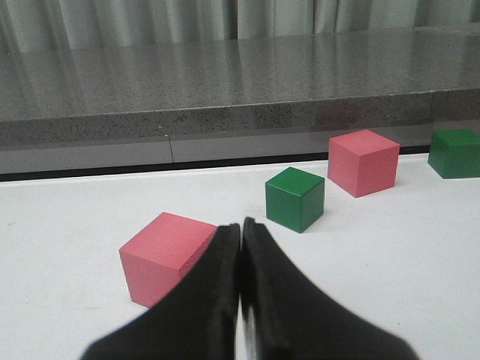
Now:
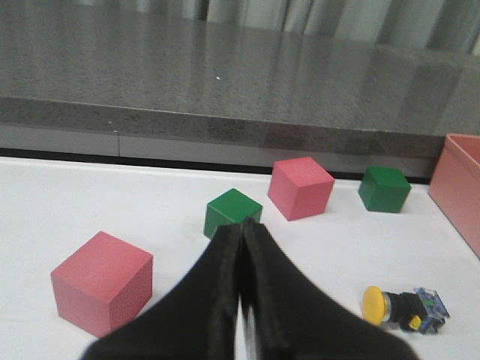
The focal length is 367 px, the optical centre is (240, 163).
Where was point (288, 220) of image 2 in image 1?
[355, 196]
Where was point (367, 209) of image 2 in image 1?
[443, 177]
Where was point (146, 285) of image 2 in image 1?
hidden
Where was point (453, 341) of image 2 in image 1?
out of view
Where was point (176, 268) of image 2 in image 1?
hidden
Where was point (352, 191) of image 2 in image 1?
[421, 163]
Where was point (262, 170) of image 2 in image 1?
[318, 157]
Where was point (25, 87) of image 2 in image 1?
[79, 108]
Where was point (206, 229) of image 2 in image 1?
[269, 212]
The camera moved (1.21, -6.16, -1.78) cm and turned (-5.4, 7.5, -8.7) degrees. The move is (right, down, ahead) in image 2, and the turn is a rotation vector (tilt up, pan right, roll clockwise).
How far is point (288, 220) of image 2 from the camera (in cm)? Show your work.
In image 1: (355, 196)
Lens distortion: small
With the camera's turn undone = (355, 196) rotated by (5.4, -7.5, 8.7) degrees = (300, 174)
Parallax in y = 174 - 220 = -46 px
Pixels from centre = 174 - 163 = 11 px
Depth = (focal length * move down - pixels from centre * move ahead) / parallax = (367 * (-6.16) - 11 * (-1.78)) / (-46) = (-2260.72 - (-19.58)) / (-46) = -2241.14 / (-46) = 48.7 cm
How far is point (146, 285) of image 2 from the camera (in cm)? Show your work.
In image 1: hidden, so can't triangulate
Depth by eye ~ 34.3 cm
